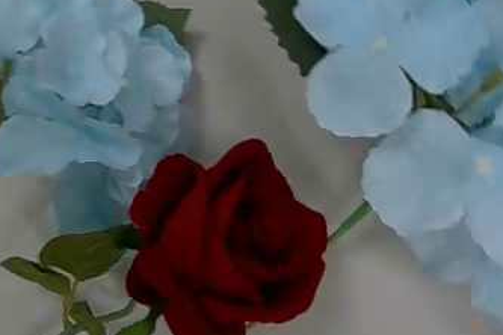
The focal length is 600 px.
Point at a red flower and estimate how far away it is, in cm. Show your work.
Pixel: (225, 249)
Endpoints: (151, 176), (295, 315)
Size in the image = sqrt((295 - 151)**2 + (315 - 176)**2) = 200 px
Real size ~ 8.3 cm
Depth = focal length * real size / size in the image = 600 * 8.3 / 200 = 24.9 cm
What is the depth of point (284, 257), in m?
0.246
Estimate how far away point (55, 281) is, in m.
0.301
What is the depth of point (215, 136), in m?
0.309
